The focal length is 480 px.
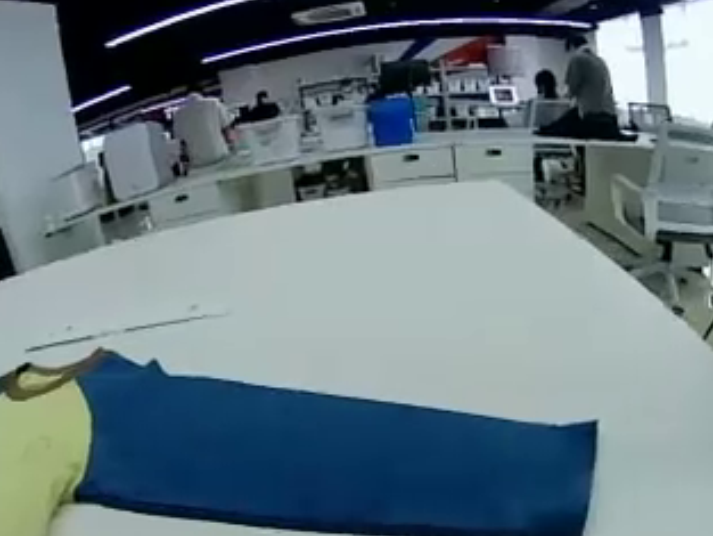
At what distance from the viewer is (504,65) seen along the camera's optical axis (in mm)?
5574

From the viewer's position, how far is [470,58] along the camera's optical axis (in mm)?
6036

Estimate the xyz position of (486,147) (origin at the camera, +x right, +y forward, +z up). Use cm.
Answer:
(62.4, 224.8, 61.0)

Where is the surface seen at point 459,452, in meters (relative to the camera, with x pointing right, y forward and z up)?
(0.057, 0.242, -0.098)

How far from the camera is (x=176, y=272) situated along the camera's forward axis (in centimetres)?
71.0

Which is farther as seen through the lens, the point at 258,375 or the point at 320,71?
the point at 320,71

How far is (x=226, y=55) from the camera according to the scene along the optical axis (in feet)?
19.700

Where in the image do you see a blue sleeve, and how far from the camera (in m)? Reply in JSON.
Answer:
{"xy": [329, 464], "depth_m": 0.248}

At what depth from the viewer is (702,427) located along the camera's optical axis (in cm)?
22.4

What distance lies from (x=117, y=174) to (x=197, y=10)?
3101 millimetres

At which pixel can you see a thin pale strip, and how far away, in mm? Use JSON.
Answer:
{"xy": [126, 325], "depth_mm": 528}

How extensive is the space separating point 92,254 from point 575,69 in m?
4.452

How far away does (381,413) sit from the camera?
288mm

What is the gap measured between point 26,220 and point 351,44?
494.8 centimetres

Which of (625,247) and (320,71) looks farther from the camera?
(320,71)

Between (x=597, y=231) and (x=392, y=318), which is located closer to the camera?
(x=392, y=318)

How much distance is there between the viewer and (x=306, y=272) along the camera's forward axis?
0.593 m

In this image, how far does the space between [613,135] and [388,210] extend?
7.150ft

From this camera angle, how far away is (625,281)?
44.3 cm
